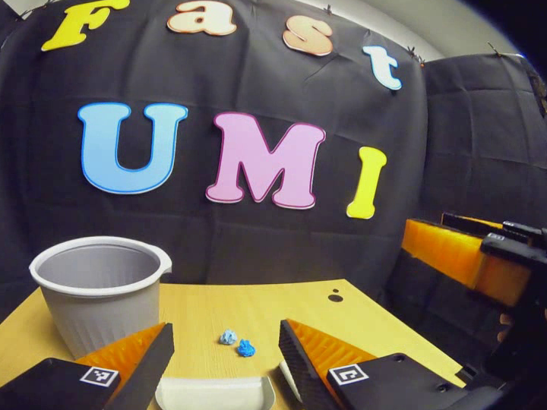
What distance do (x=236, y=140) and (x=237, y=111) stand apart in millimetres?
78

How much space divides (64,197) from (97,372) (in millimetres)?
602

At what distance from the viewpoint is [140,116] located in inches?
18.05

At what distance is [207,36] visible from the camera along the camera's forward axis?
44.1 cm

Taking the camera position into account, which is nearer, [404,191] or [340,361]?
[340,361]

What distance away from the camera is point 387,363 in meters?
0.07

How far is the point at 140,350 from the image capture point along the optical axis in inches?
3.27

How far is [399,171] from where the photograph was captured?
709 millimetres

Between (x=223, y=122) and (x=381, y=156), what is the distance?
476mm

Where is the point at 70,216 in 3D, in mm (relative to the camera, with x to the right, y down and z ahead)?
(-502, 25, 451)

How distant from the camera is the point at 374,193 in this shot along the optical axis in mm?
707

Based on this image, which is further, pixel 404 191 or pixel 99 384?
pixel 404 191

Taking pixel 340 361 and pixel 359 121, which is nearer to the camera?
pixel 340 361

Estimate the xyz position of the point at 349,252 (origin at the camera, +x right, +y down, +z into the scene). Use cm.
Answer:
(24.5, 16.4, 73.5)

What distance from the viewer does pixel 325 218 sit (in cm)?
68.2

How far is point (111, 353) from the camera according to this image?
2.90 inches

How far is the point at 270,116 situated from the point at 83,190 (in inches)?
19.56
